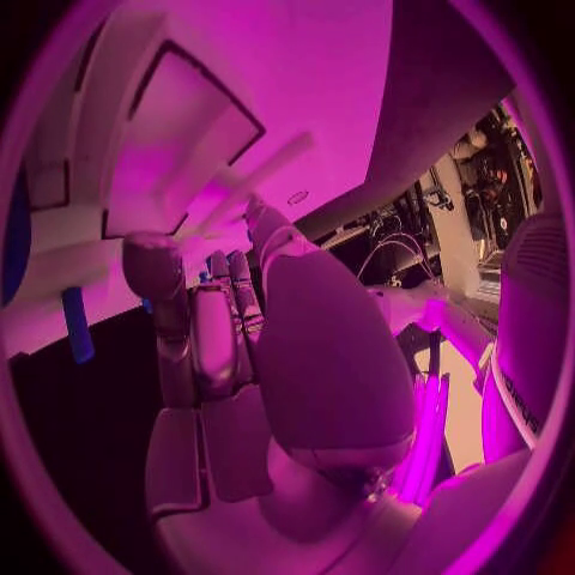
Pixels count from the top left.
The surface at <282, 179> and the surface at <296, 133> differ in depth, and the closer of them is the surface at <296, 133>.
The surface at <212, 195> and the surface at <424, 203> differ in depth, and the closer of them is the surface at <212, 195>.
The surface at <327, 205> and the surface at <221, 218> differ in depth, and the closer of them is the surface at <221, 218>.
